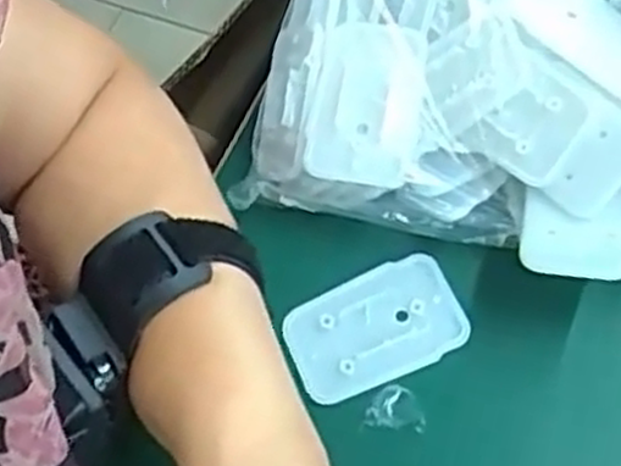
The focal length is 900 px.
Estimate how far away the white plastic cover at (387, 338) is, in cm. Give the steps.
Endpoints: (294, 367), (455, 295)
Real size ≈ 7.1 cm
Size in pixels = √((455 − 294)² + (367 − 295)²) = 176 px
Distance = focal length × real size / size in pixels = 900 × 7.1 / 176 = 36.3 cm
